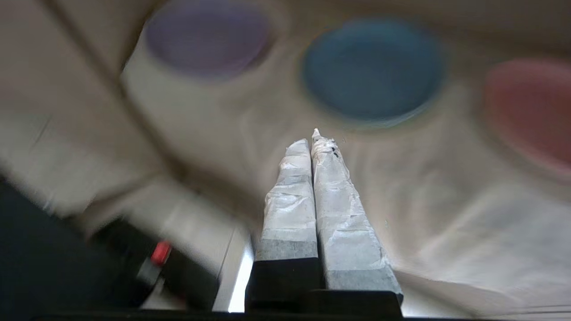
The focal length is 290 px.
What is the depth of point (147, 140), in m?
0.624
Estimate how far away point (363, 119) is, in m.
0.362
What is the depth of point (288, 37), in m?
0.461
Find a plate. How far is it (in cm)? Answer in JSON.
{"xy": [207, 38], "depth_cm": 47.0}
